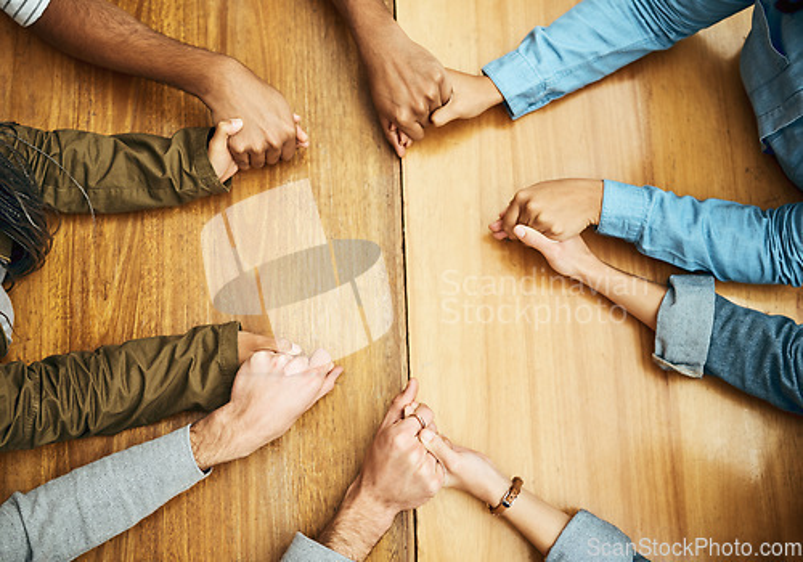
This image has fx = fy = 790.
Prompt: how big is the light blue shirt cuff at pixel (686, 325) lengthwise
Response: 9.5 centimeters.

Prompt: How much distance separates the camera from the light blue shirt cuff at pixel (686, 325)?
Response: 76.4 centimeters.

